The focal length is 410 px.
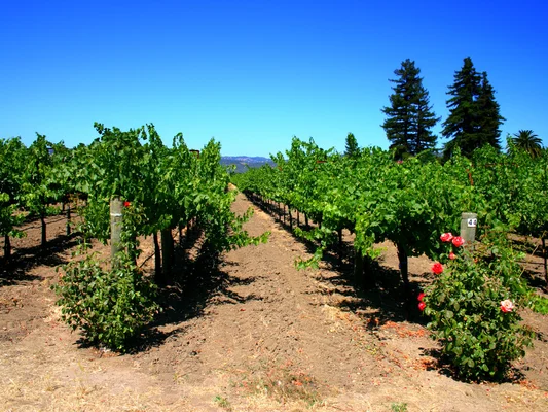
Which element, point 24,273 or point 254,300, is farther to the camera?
point 24,273

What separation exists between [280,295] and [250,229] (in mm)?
9928

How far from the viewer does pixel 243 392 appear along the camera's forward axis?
428 cm

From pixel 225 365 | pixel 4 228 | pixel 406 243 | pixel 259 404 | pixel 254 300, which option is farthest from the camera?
pixel 4 228

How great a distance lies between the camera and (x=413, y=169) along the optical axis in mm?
7720

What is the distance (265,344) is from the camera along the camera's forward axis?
5.51 metres

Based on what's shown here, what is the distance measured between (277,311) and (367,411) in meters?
3.01

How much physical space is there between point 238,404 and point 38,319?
451 centimetres

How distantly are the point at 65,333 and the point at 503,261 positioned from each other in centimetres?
603

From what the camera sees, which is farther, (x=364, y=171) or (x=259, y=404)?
(x=364, y=171)

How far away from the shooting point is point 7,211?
348 inches

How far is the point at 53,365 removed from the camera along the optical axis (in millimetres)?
4885

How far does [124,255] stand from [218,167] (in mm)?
4757

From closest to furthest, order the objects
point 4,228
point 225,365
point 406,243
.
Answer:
point 225,365 → point 406,243 → point 4,228

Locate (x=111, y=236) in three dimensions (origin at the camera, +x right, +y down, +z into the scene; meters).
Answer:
(-2.14, 0.40, 5.38)

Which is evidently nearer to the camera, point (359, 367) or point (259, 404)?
point (259, 404)

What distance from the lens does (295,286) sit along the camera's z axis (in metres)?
8.58

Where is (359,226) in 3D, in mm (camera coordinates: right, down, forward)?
(1200, 282, 5734)

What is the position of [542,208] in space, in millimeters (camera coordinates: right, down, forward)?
(5598, 54, 8494)

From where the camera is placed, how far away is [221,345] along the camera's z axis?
5526 millimetres

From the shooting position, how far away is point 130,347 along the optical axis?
213 inches

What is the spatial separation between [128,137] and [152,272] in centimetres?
435

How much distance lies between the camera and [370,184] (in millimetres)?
6568
